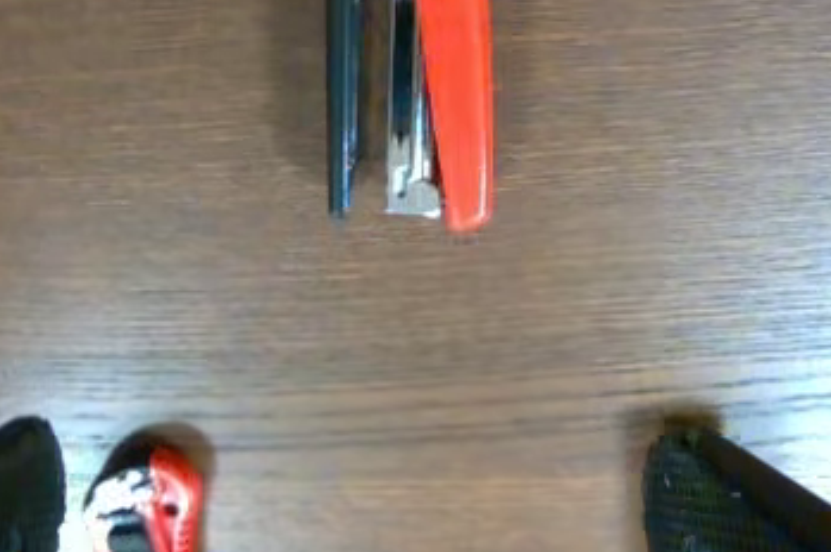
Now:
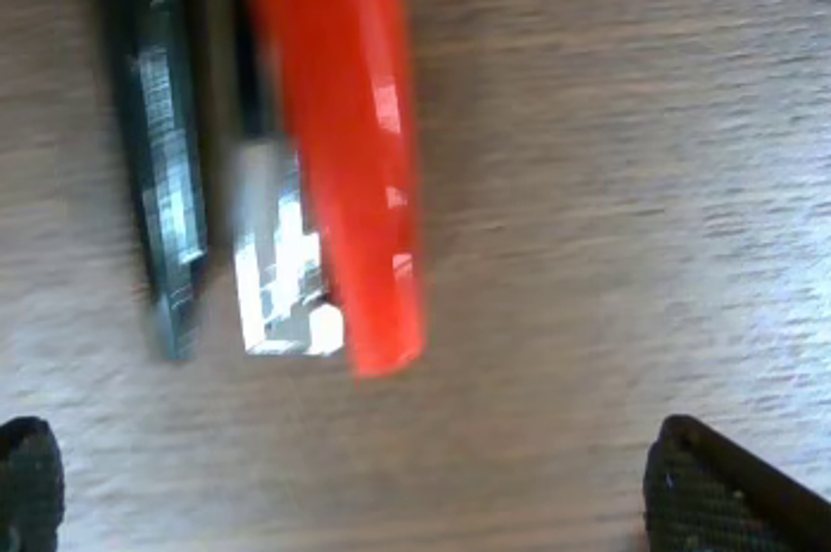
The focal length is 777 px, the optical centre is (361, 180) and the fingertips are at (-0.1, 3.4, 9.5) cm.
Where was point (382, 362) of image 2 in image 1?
[464, 219]
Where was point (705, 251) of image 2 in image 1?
[675, 179]
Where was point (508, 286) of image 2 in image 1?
[542, 199]
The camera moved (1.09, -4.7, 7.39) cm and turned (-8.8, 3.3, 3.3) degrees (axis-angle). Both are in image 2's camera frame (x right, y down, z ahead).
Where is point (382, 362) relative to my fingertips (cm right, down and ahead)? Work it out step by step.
Match in image 1: (464, 219)
Lens distortion: small
With the camera's turn undone = (464, 219) rotated by (8.8, -3.3, -3.3) degrees = (418, 95)
Parallax in y = 95 − 362 = -267 px
Pixels from centre = 95 − 180 = -85 px
Depth = (focal length × move down − pixels from centre × move ahead) / parallax = (777 × (-4.7) − (-85) × 7.39) / (-267) = (-3651.9 − (-628.15)) / (-267) = -3023.75 / (-267) = 11.3 cm
Right of the camera = (x − centre x) × depth / focal length = (382 − 361) × 11.3 / 777 = 0.3 cm
Down from the camera = (y − centre y) × depth / focal length = (362 − 180) × 11.3 / 777 = 2.6 cm
Offset = (right, down, depth) − fingertips = (0.3, 2.6, 11.3) − (-0.1, 3.4, 9.5) = (0.4, -0.8, 1.8) cm
Would the fingertips close on that exact spot? no
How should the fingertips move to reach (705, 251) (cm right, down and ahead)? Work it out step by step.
Match in image 1: (675, 179)
Lens distortion: small
With the camera's turn undone = (675, 179) rotated by (8.8, -3.3, -3.3) degrees = (624, 43)
Parallax in y = 43 − 251 = -208 px
Pixels from centre = 43 − 180 = -137 px
Depth = (focal length × move down − pixels from centre × move ahead) / parallax = (777 × (-4.7) − (-137) × 7.39) / (-208) = (-3651.9 − (-1012.43)) / (-208) = -2639.47 / (-208) = 12.7 cm
Right of the camera = (x − centre x) × depth / focal length = (705 − 361) × 12.7 / 777 = 5.6 cm
Down from the camera = (y − centre y) × depth / focal length = (251 − 180) × 12.7 / 777 = 1.2 cm
Offset = (right, down, depth) − fingertips = (5.6, 1.2, 12.7) − (-0.1, 3.4, 9.5) = (5.7, -2.2, 3.2) cm
Would the fingertips close on that exact spot? no
